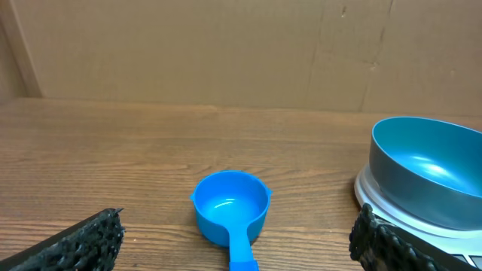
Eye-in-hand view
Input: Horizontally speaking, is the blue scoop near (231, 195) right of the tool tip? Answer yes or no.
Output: No.
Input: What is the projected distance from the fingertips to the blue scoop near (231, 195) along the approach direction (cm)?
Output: 18.4
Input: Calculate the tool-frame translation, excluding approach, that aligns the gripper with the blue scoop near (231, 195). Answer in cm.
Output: left 1.3, down 14.0
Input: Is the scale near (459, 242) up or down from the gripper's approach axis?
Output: down
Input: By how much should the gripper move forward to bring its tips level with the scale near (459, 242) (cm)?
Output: 11.4
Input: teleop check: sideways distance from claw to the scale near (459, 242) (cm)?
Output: right 23.5
